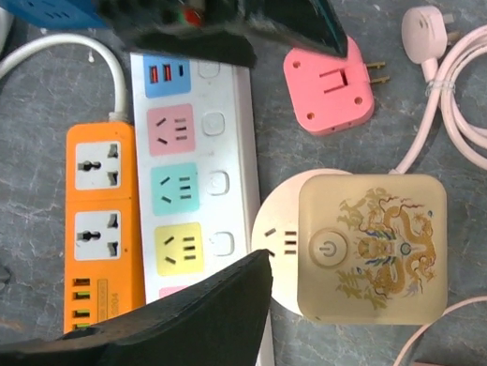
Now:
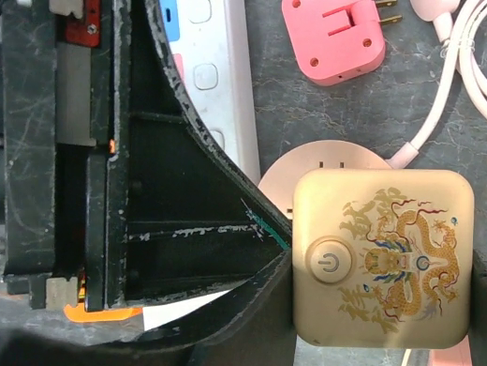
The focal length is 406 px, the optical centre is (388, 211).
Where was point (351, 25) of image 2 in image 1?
[345, 85]
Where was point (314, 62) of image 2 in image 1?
[310, 115]
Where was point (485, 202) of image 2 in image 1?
[462, 243]
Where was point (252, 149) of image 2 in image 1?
[253, 188]
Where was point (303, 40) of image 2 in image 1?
[301, 96]
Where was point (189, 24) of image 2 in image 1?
[200, 79]
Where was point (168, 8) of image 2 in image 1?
[180, 65]
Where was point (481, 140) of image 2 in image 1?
[459, 188]
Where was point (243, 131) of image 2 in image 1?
[245, 171]
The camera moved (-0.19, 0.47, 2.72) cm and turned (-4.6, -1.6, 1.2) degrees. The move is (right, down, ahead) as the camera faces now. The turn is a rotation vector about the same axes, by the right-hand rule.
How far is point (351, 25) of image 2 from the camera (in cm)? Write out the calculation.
Match in image 1: (345, 85)
Lens distortion: small
Corrected for the turn = (345, 85) rotated by (4.6, 1.6, -1.2) degrees = (352, 50)
Shift in y = 50 − 25 = 25 px
Pixels from centre = 50 − 211 = -161 px
Depth = (focal length × move down − pixels from centre × move ahead) ÷ shift = (406 × 0.47 − (-161) × 2.72) ÷ 25 = (190.82 − (-437.92)) ÷ 25 = 628.74 ÷ 25 = 25.1 cm
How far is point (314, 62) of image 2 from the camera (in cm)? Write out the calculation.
Match in image 1: (310, 115)
Lens distortion: small
Corrected for the turn = (310, 115) rotated by (4.6, 1.6, -1.2) degrees = (318, 82)
Shift in y = 82 − 62 = 20 px
Pixels from centre = 82 − 211 = -129 px
Depth = (focal length × move down − pixels from centre × move ahead) ÷ shift = (406 × 0.47 − (-129) × 2.72) ÷ 20 = (190.82 − (-350.88)) ÷ 20 = 541.7 ÷ 20 = 27.1 cm
